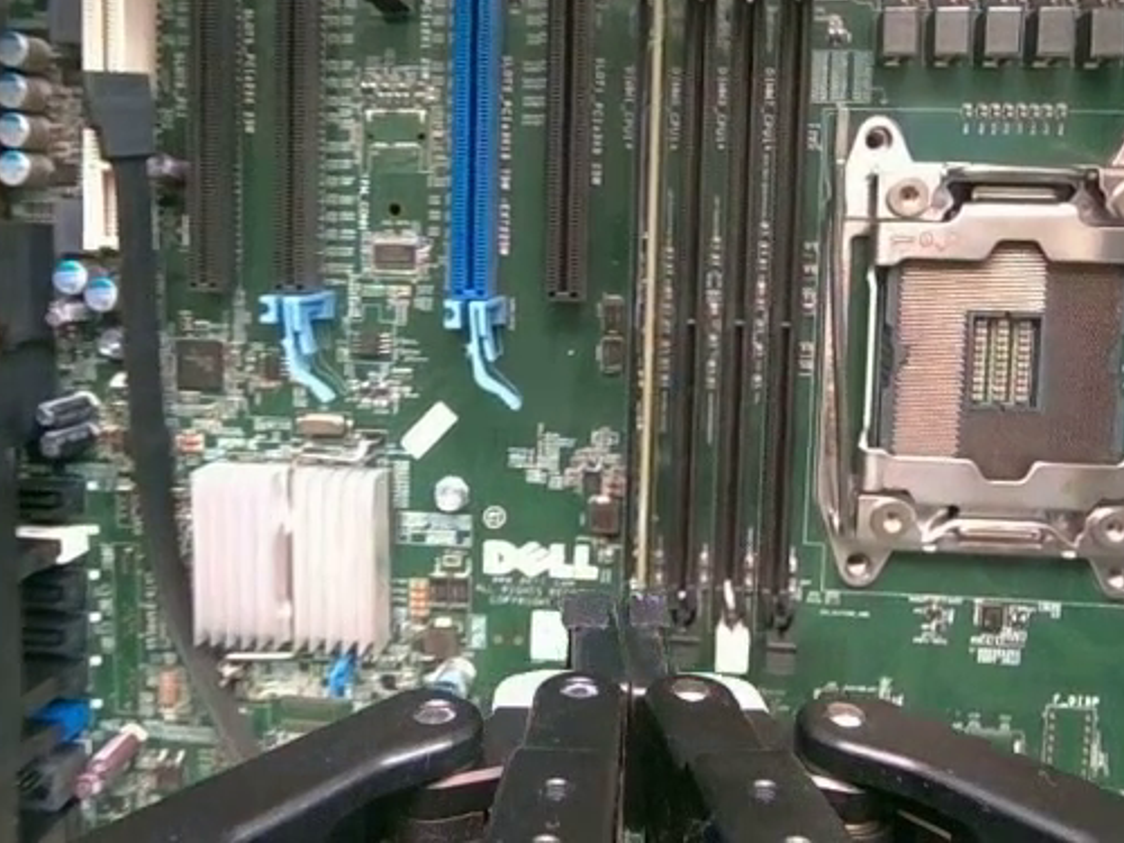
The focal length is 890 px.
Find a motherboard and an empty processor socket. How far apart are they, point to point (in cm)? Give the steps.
Motherboard: pixel (423, 102), depth ≈ 20.1 cm
Empty processor socket: pixel (1010, 351), depth ≈ 19.1 cm
Gap in the image plane ≈ 14.0 cm
Depth gap = 20.1 − 19.1 = 1.0 cm
Straight-line distance = √(gap in the image plane² + depth gap²) = √(14.0² + 1.0²) = 14.0 cm
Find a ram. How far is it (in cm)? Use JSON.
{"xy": [648, 259], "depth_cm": 19.5}
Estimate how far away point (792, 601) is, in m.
0.197
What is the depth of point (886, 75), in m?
0.191
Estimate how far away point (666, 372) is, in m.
0.197
